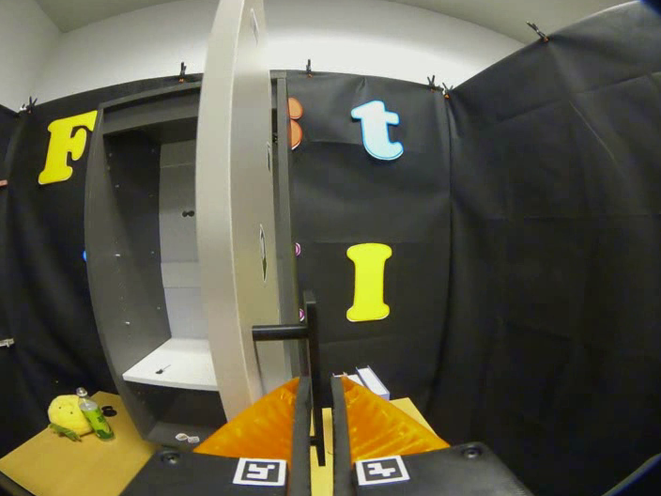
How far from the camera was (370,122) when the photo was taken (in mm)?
1057

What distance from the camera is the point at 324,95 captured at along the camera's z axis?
102.2 cm

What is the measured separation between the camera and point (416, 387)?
113.7 cm

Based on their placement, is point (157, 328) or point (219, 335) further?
point (157, 328)

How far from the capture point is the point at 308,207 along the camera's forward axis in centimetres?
102.3

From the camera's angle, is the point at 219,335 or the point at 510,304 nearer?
the point at 219,335

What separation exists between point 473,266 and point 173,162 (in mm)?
1061

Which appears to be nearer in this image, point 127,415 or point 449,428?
point 127,415

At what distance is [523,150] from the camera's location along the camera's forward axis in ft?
2.57

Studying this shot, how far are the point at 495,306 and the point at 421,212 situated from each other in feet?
1.57

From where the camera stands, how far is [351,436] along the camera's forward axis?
0.09 meters

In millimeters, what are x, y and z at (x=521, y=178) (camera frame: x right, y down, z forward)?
(600, -247, 810)

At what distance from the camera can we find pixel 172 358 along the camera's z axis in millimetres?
581

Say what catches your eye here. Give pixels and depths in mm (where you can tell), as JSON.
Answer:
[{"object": "tan board", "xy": [79, 471]}, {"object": "small white box", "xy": [373, 381], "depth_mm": 658}, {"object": "yellow plush toy", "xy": [68, 412]}, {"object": "grey shoe cabinet", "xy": [126, 273], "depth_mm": 551}, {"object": "white shelf", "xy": [177, 363], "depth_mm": 555}]

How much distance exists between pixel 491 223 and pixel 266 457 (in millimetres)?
1070

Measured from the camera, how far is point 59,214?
2.406 feet

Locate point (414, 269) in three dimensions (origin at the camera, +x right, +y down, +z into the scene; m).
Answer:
(0.313, 0.090, 1.112)

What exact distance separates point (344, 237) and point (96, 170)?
0.79 m
